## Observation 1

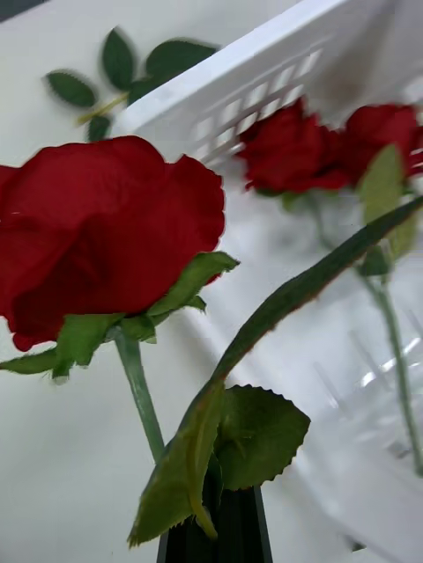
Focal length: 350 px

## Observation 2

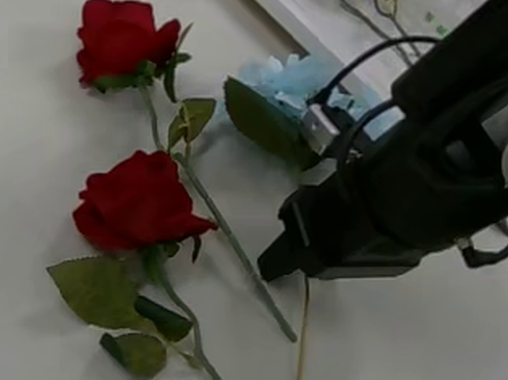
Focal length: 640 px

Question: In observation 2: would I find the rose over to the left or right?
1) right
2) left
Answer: 2

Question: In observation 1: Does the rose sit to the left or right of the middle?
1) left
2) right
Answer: 2

